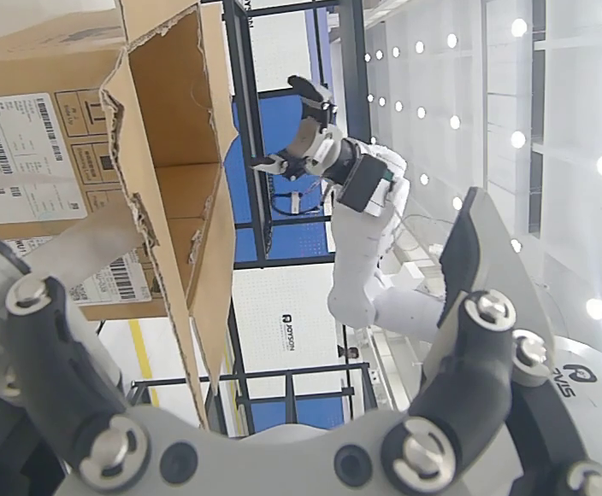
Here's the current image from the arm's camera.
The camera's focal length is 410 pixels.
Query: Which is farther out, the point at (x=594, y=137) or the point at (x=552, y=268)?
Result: the point at (x=552, y=268)
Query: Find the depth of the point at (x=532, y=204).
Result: 5.3 m
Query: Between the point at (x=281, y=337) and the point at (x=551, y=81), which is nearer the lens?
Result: the point at (x=281, y=337)
